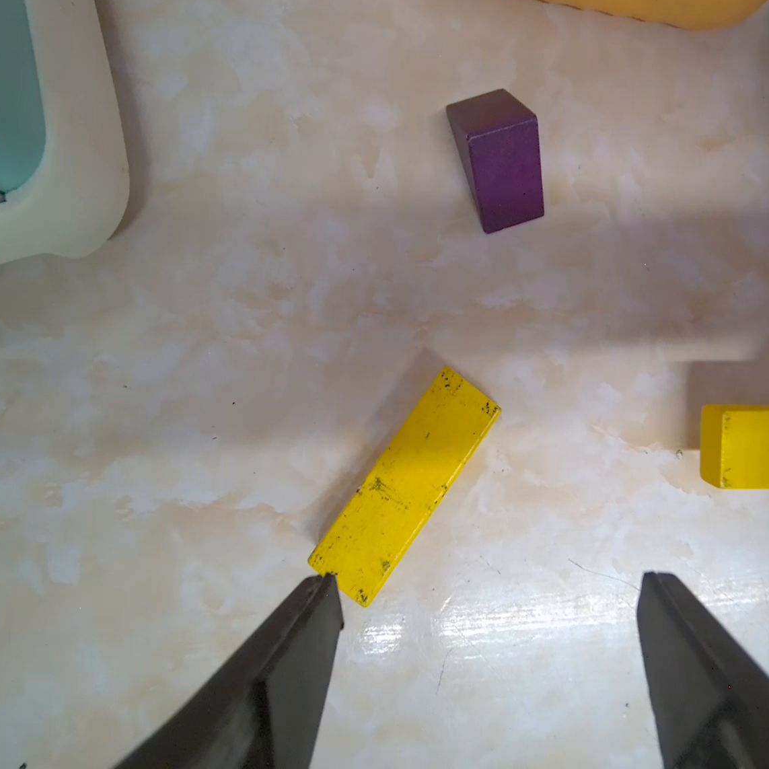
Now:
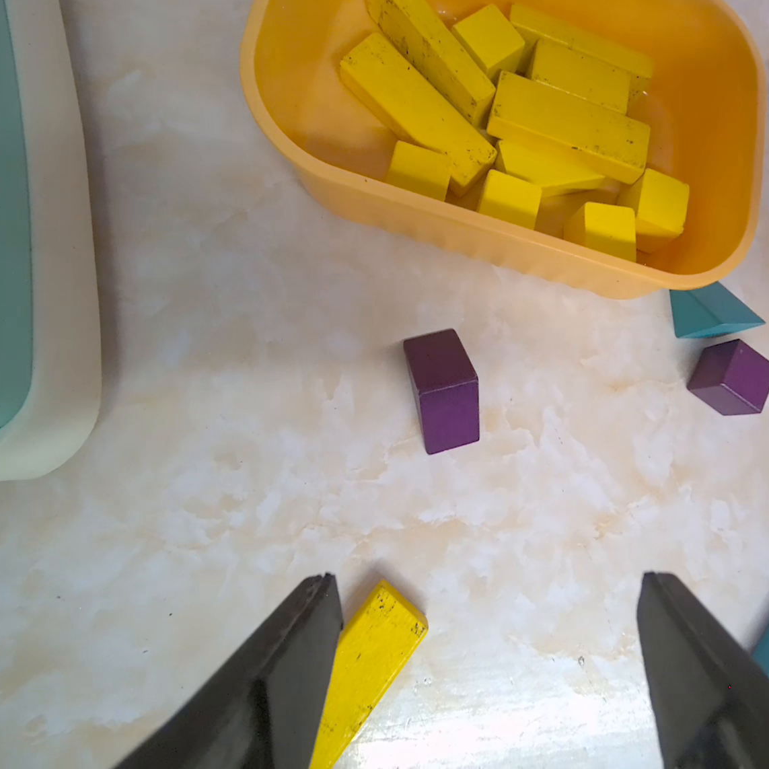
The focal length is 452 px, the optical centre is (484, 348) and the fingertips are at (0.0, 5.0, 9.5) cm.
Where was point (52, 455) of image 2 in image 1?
[87, 227]
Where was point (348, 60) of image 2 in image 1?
out of view
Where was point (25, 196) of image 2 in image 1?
out of view
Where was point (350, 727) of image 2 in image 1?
[425, 506]
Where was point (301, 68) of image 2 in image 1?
out of view
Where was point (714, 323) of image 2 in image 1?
out of view
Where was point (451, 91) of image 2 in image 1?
out of view
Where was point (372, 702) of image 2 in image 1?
[447, 482]
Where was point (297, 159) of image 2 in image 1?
out of view
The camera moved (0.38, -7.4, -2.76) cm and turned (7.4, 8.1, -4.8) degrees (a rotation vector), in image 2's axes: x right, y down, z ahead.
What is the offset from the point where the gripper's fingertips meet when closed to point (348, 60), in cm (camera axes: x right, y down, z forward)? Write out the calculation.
Same point in image 1: out of view, so can't triangulate
Depth ≈ 23.9 cm
Right of the camera ≈ -7.3 cm
Down from the camera ≈ -14.3 cm
Offset = (right, down, depth) - fingertips = (-7.3, -14.3, 23.9) - (0.0, 5.0, 9.5) = (-7.3, -19.3, 14.4) cm
Between the fingers? no
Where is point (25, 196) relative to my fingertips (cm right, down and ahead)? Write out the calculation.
Same point in image 1: out of view, so can't triangulate
Depth ≈ 17.5 cm
Right of the camera ≈ -17.9 cm
Down from the camera ≈ -5.5 cm
Offset = (right, down, depth) - fingertips = (-17.9, -5.5, 17.5) - (0.0, 5.0, 9.5) = (-17.9, -10.5, 8.0) cm
Between the fingers? no
